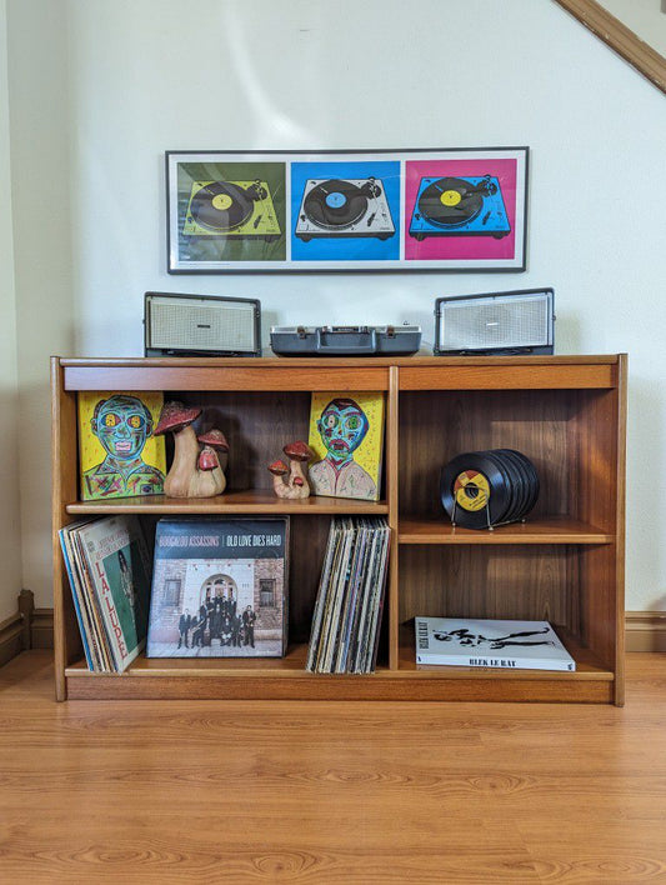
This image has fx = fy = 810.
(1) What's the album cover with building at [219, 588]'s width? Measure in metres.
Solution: 0.356
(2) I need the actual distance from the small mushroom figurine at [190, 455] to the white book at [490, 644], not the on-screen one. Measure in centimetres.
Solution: 80.4
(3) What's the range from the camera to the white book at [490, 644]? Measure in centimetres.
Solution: 182.3
